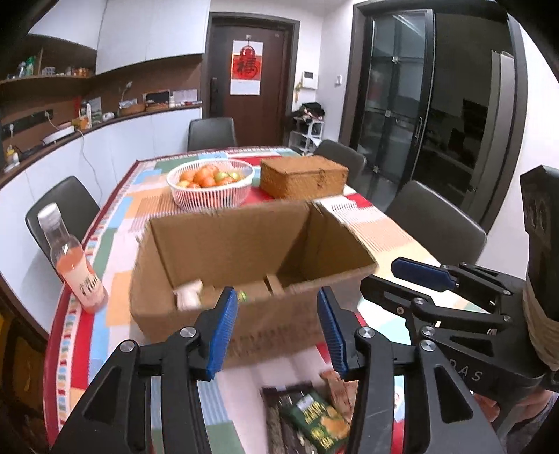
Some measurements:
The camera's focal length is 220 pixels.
How far off is point column 304, row 66 from whoever took this picture (feet)? Answer in a sentence. The camera's distance to point column 304, row 66 comes out to 5.9 feet.
Please determine how far apart point column 254, row 371 and point column 262, row 301 are. Measure in feet. Answer in a sentence. Taking depth into account, point column 254, row 371 and point column 262, row 301 are 0.5 feet apart.
How distant is point column 260, row 103 from point column 391, row 126 (feet)? Answer in a sentence. Point column 260, row 103 lies at a distance from point column 391, row 126 of about 4.8 feet.
